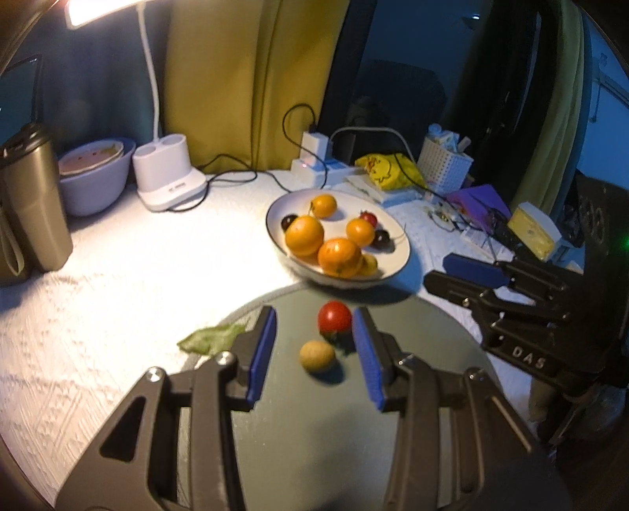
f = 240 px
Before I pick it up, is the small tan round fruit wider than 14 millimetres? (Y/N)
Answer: Y
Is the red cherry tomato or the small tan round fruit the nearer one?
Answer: The small tan round fruit, I think.
